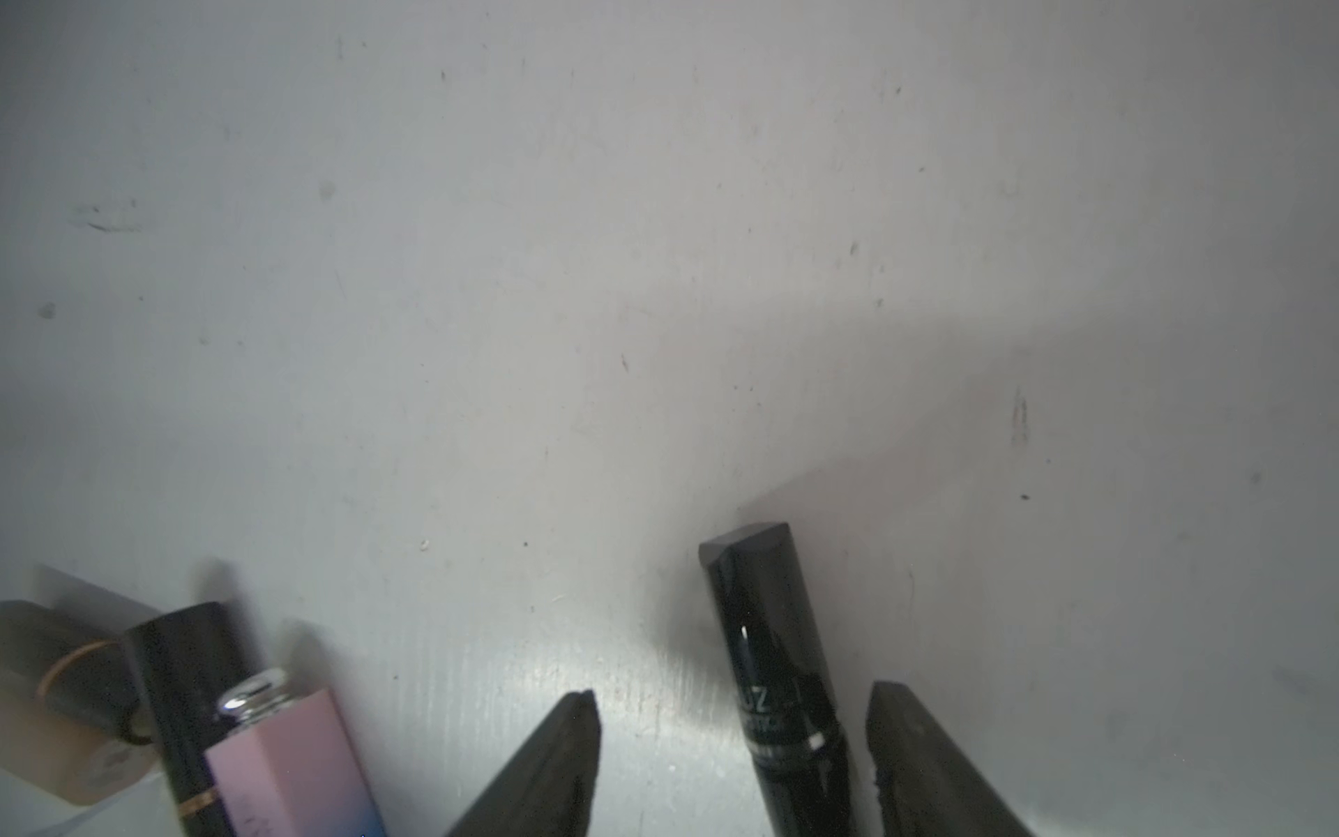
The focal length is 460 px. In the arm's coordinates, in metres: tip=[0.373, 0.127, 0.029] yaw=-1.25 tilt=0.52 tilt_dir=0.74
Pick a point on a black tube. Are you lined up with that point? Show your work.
Black tube: pixel (759, 617)
Spot straight below the gripper: (727, 661)
Error right in the image ≈ 0.010 m
Error up in the image ≈ 0.019 m
Image right, in the arm's axes = (cos(yaw), sin(yaw)) = (cos(-1.25), sin(-1.25)) = (0.315, -0.949)
Image up, in the arm's axes = (-sin(yaw), cos(yaw)) = (0.949, 0.315)
Move = error right * image right + error up * image up = 0.010 * (0.315, -0.949) + 0.019 * (0.949, 0.315) = (0.021, -0.004) m
Goal = tip + move = (0.373, 0.127) + (0.021, -0.004) = (0.394, 0.123) m
Length of the move = sqrt(0.021^2 + (-0.004)^2) = 0.021 m
Lined up (within 0.02 m)? 0.021 >= 0.02, so no
